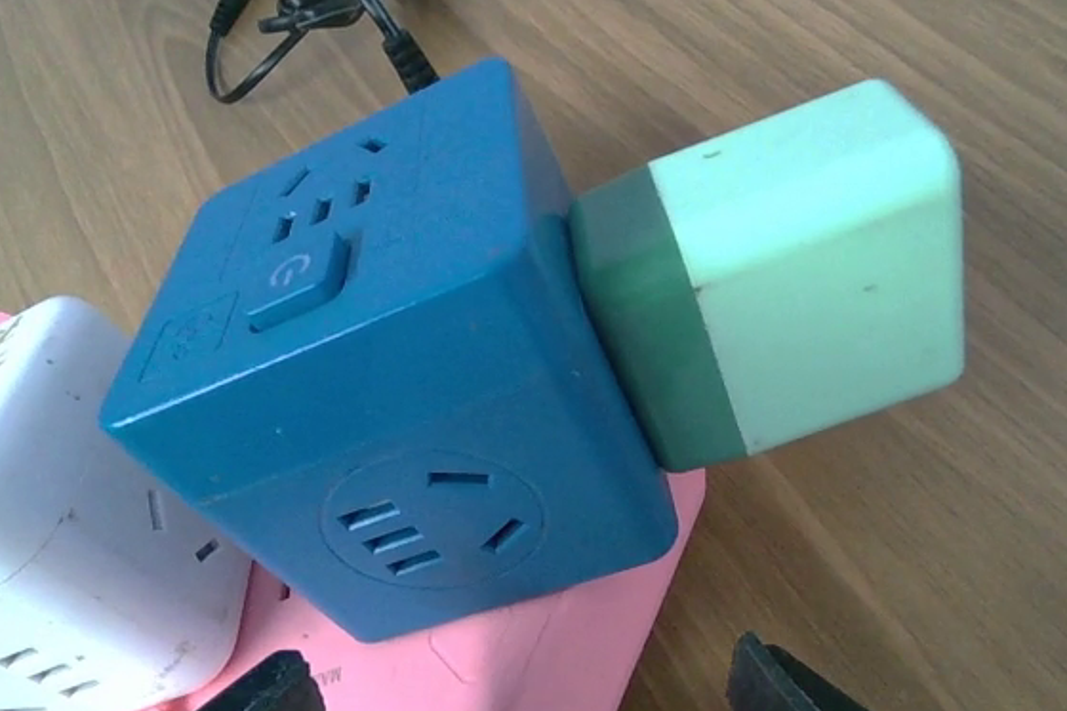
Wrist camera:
**Starting above the green plug, does the gripper need to move right in the image to reach the blue cube at column 366, row 378?**
no

**Is the blue cube at column 366, row 378's pixel x-coordinate less than half the image width?**
yes

**If the green plug must end up exactly halfway across the photo, which way does it travel, right or left?**
left

